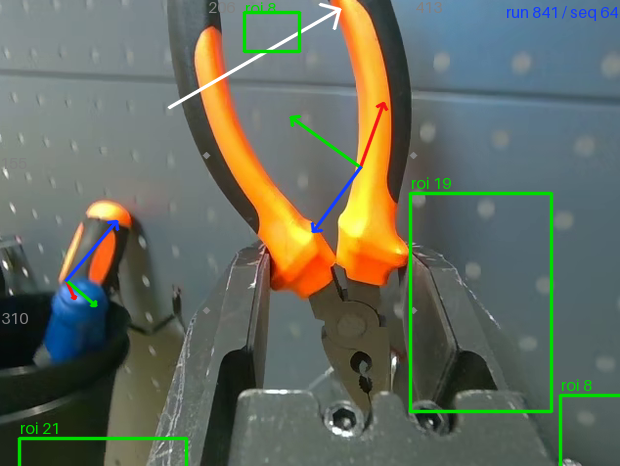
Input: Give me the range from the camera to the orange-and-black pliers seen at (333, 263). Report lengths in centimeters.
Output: 11 centimeters
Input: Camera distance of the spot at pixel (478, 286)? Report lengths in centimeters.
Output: 15 centimeters
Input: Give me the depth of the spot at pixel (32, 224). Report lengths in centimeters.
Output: 26 centimeters
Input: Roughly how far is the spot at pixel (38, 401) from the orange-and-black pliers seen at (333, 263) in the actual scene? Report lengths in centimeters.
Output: 13 centimeters
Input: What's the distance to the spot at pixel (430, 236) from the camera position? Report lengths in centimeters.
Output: 15 centimeters
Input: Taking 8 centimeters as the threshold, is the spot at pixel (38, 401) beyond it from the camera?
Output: Yes
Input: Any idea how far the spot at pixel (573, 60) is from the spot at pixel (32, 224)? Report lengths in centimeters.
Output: 31 centimeters
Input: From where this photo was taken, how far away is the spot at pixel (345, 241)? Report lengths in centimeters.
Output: 10 centimeters
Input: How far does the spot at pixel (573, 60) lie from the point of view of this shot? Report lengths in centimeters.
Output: 12 centimeters
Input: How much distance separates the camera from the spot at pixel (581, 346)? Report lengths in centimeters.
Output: 14 centimeters
